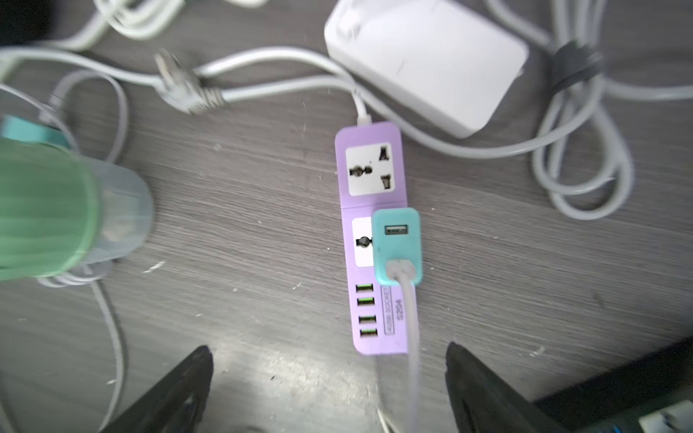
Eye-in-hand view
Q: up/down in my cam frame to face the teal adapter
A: Up
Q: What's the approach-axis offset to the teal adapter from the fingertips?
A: 5.7 centimeters
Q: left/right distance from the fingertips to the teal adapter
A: Right: 3.6 centimeters
